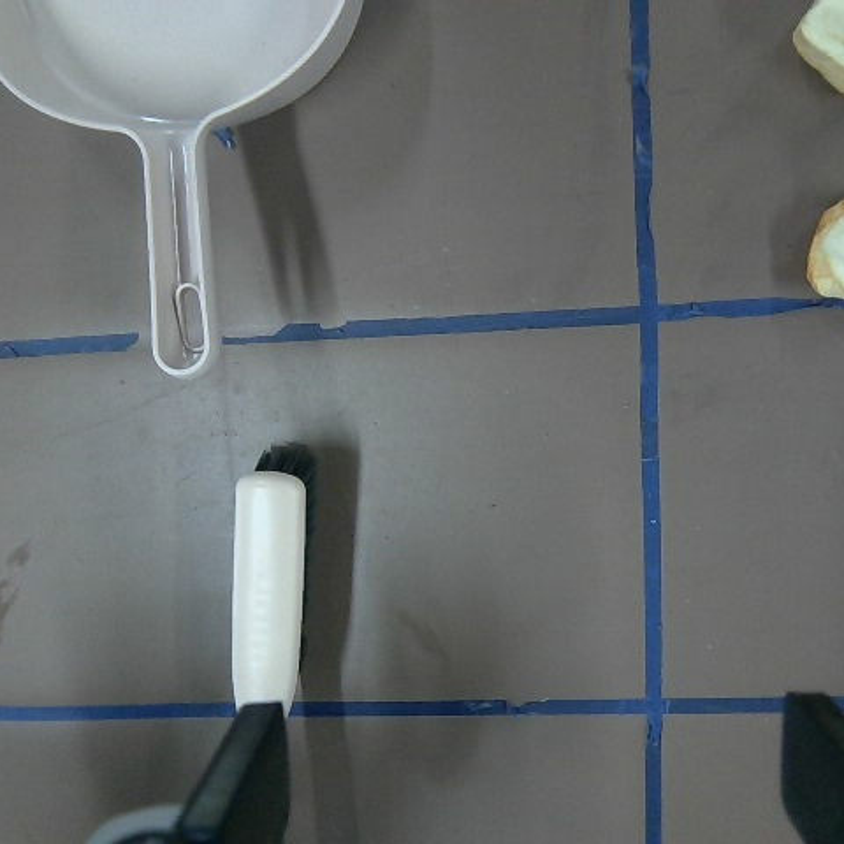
Prompt: How far must the end effector move forward until its tips are level with the handle at 185,338, in cm?
Response: Ignoring sideways offset, the handle at 185,338 is ahead of the fingertips along the tool axis by 26.8 cm.

Prompt: How far should you strafe to line up with the handle at 185,338, in cm?
Response: The off-center distance of the handle at 185,338 from the gripper centerline is 15.7 cm to the left.

Prompt: Say whether the arm needs to shift left or right to align with the white dustpan.
Response: To grasp the white dustpan, the jaws have to slide left.

Prompt: Find how much the handle at 185,338 is above or below the end effector axis, per the wrist camera. I need it in cm.
Response: In end-effector coordinates, the vertical delta from the gripper's pointing axis to the handle at 185,338 is 7.1 cm up.

